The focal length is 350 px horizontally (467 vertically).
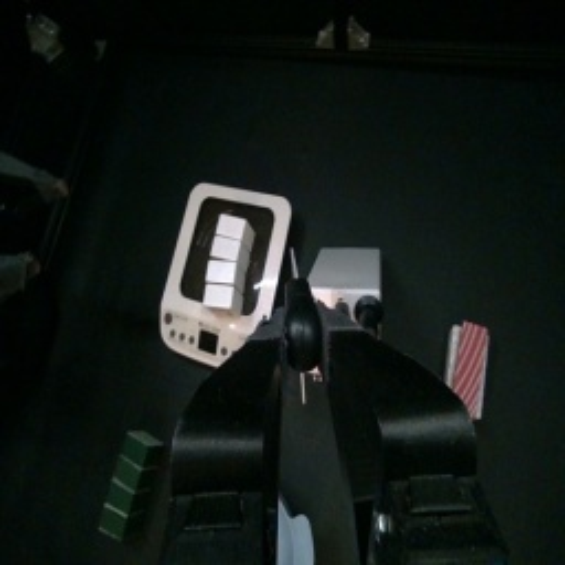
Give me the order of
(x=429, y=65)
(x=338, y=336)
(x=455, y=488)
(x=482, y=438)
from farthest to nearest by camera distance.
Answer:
(x=429, y=65)
(x=482, y=438)
(x=338, y=336)
(x=455, y=488)

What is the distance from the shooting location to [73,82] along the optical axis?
0.65 metres

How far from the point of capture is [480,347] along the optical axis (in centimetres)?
36.5

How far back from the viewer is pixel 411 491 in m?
0.07

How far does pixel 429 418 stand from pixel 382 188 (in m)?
0.39

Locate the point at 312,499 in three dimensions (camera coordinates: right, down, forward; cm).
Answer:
(3.4, 18.5, 39.2)

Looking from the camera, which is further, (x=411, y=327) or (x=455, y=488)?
(x=411, y=327)

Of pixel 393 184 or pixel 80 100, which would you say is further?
pixel 80 100

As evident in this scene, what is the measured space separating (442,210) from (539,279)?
0.375 feet

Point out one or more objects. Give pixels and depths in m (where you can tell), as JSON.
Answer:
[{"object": "knife block", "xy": [347, 276]}, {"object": "white tray", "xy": [230, 268], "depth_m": 0.430}]

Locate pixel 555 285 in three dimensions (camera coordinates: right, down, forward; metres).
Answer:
(0.291, 0.002, 0.365)

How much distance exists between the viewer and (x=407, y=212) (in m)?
0.42

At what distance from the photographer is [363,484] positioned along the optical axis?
103 mm

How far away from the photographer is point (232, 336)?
440 mm

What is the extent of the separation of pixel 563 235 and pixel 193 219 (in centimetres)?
44.6

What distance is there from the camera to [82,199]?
1.934ft

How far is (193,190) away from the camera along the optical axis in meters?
0.50

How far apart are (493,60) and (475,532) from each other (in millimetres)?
501
